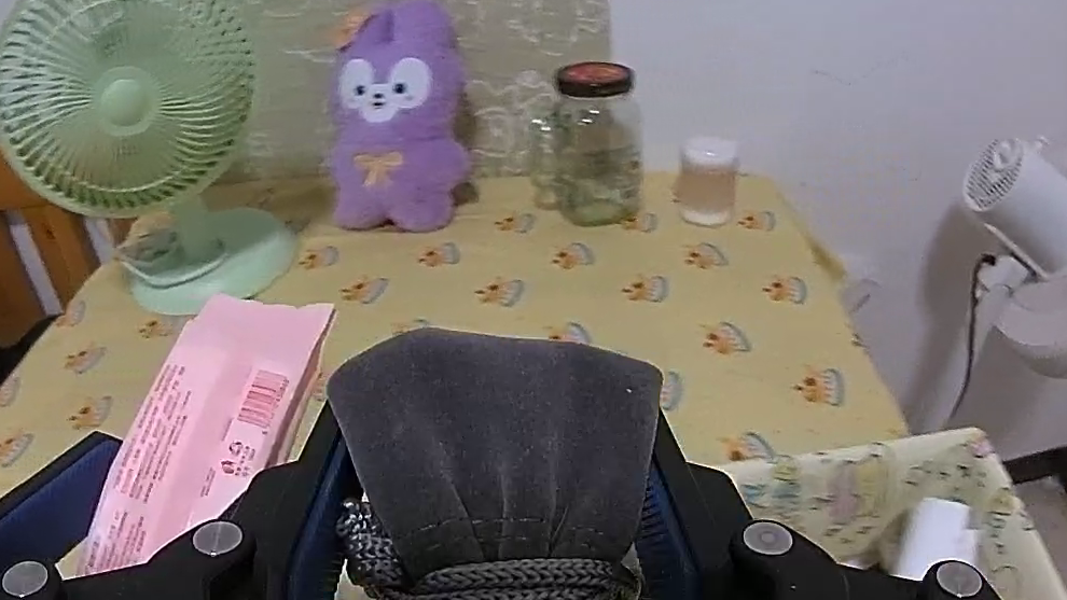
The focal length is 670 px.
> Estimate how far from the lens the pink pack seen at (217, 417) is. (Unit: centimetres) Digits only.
13.3
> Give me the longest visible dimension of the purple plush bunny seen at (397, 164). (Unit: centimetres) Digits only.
22.4
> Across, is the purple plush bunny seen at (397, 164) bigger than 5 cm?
Yep.
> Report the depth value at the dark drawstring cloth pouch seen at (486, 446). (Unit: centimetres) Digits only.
9.3
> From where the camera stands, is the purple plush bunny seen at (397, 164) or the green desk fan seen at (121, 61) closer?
green desk fan
